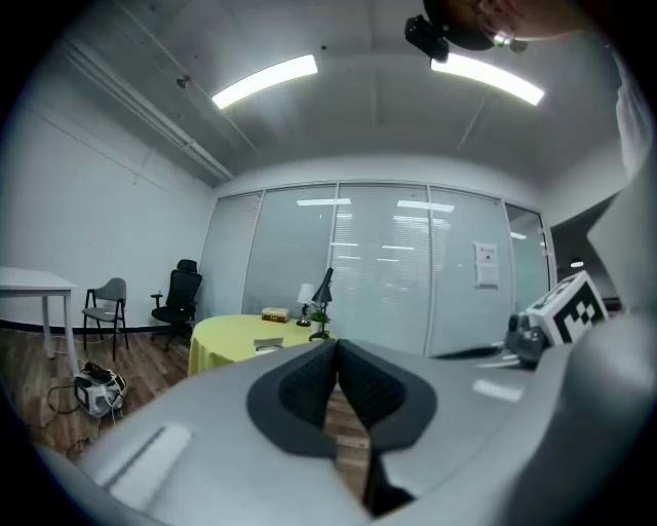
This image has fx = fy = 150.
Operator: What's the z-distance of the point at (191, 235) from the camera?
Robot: I'd say 203.5 centimeters.
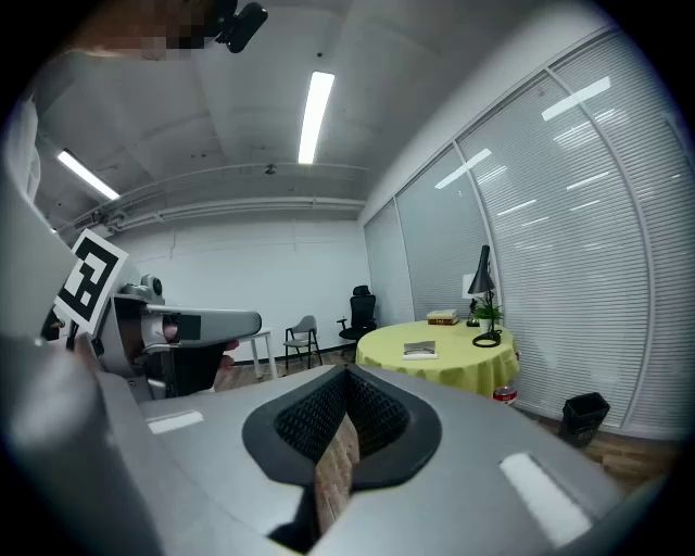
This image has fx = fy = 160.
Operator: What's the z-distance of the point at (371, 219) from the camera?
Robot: I'd say 292.3 centimeters.
